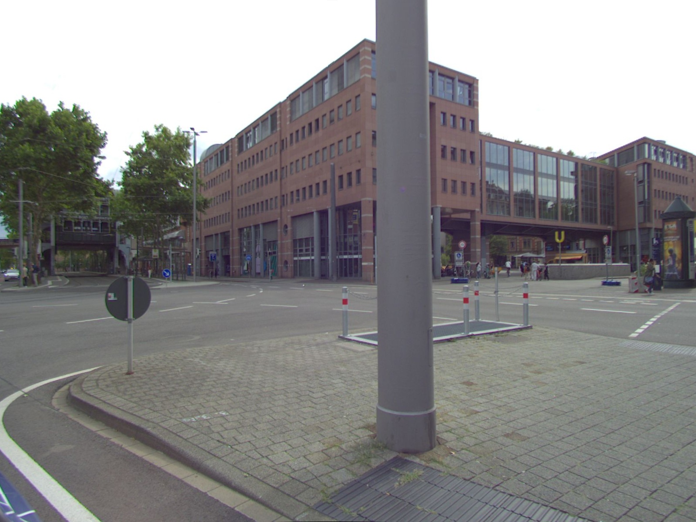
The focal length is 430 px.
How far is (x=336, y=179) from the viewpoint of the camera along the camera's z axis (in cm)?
4030

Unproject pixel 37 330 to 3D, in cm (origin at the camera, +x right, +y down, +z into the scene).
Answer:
(-768, 167, 1051)

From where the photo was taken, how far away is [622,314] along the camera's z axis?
1167 centimetres

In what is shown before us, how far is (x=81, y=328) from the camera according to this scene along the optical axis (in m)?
10.7

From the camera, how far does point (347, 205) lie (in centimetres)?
4000

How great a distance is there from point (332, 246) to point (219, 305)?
72.3 feet

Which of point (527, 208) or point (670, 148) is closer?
point (527, 208)

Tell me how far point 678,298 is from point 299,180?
3616 centimetres

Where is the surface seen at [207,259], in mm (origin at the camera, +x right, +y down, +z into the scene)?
(-24841, -334, 75707)

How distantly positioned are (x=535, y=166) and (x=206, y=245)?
53.3 metres

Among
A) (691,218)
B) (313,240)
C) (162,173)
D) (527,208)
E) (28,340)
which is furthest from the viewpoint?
(527,208)

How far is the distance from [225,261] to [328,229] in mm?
33233

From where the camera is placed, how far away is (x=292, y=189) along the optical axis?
47586mm

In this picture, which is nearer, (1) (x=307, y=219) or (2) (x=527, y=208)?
(1) (x=307, y=219)

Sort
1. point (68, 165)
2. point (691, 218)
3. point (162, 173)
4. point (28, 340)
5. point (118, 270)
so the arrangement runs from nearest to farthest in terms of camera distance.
point (28, 340), point (691, 218), point (68, 165), point (162, 173), point (118, 270)

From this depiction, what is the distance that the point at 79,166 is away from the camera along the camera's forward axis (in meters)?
35.3

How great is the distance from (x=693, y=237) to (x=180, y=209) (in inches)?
1762

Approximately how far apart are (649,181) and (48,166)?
3123 inches

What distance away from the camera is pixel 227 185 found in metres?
64.9

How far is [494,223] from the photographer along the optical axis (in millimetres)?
59368

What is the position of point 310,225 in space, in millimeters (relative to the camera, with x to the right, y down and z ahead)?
(-3902, -3513, 44876)

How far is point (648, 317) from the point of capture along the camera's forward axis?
11045mm
